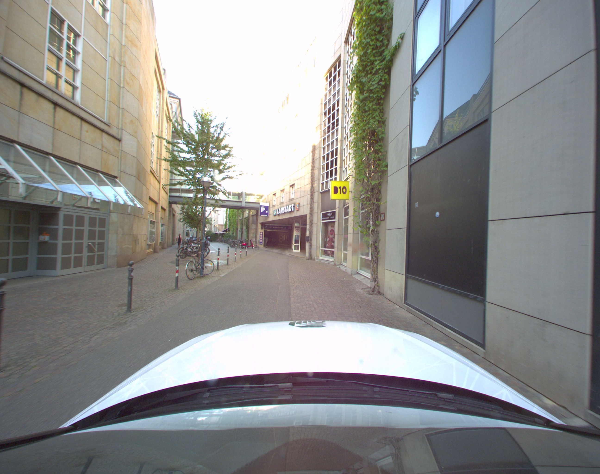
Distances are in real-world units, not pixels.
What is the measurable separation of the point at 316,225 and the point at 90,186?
37.1 feet

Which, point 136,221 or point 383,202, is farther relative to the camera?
point 136,221

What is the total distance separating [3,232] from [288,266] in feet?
33.5

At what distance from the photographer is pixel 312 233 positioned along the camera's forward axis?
15727mm

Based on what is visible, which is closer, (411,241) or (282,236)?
(411,241)

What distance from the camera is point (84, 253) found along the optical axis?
8556 millimetres

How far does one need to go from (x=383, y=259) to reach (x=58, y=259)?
10529 mm

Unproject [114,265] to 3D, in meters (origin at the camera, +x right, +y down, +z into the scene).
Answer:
(-8.13, 1.27, 9.61)

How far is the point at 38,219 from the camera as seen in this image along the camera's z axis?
7.56m

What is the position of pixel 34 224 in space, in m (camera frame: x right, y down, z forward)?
(-9.00, -0.36, 7.49)

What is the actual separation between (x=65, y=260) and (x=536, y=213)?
12103 millimetres

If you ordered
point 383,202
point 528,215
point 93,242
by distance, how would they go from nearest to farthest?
point 528,215 → point 383,202 → point 93,242

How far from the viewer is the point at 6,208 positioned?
6740mm

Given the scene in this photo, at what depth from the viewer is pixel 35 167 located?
20.5 ft

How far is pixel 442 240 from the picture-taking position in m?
3.68

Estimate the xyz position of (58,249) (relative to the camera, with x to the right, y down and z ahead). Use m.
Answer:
(-8.31, 0.46, 7.60)

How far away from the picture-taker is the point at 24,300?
5114 mm

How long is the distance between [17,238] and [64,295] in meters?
4.02

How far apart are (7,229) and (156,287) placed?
5598 mm

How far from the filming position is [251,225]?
34.2 metres

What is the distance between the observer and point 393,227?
212 inches

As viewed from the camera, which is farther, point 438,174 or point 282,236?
point 282,236

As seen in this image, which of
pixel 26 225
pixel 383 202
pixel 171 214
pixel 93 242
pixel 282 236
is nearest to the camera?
pixel 383 202
